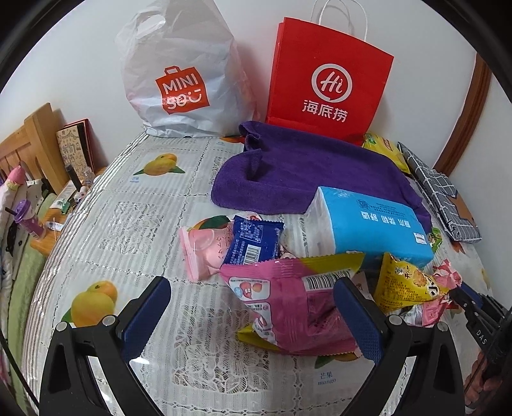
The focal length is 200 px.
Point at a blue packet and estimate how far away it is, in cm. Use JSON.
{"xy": [255, 243], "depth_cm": 17.6}
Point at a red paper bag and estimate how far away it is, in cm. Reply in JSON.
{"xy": [328, 83], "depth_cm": 28.8}
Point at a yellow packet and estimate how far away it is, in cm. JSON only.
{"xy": [376, 143], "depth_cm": 39.1}
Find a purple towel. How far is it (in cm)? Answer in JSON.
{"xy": [281, 168], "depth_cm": 31.2}
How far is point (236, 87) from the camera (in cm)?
29.5
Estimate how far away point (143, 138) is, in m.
0.351
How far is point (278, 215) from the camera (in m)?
0.243
